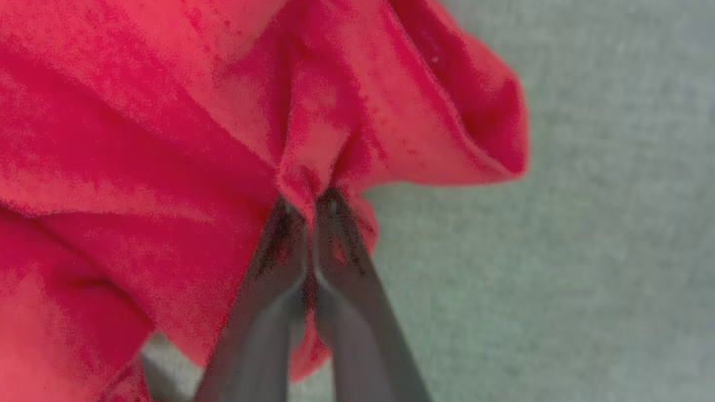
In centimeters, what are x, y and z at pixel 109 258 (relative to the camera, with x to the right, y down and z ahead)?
(-6.1, 1.4, 11.2)

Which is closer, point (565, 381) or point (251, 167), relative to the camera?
point (251, 167)

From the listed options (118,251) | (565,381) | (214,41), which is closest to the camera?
(214,41)

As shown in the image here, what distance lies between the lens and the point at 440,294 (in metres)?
0.122

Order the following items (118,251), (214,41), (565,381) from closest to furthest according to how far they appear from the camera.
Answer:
(214,41), (118,251), (565,381)

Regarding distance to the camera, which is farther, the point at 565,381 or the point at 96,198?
the point at 565,381

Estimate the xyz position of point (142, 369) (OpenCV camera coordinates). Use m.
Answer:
(-0.058, 0.046, 0.127)

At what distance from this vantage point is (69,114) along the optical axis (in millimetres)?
100

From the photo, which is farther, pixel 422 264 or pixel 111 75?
pixel 422 264

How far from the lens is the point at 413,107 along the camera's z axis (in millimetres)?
98

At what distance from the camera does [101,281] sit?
0.382ft

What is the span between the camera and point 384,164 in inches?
4.10

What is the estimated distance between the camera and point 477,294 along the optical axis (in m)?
0.122

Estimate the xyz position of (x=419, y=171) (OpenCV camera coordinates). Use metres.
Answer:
(0.013, -0.006, 0.105)

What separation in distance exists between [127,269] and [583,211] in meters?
0.107

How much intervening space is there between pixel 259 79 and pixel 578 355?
0.105 m

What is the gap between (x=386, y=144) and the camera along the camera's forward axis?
101 millimetres

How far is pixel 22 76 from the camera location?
0.097m

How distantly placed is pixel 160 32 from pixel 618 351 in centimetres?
13.4

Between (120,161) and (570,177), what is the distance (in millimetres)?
100

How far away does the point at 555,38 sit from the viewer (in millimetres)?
98

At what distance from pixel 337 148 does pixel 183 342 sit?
0.065m

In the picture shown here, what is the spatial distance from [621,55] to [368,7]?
5.2cm
